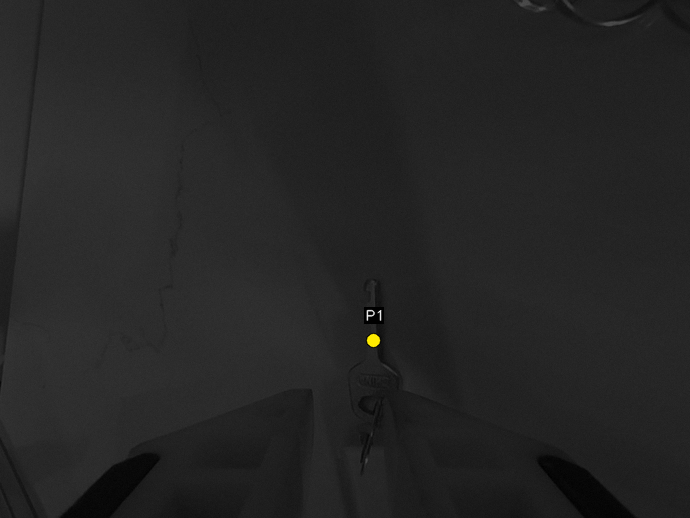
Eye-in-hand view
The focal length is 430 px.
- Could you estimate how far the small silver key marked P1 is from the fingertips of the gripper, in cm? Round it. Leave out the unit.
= 2
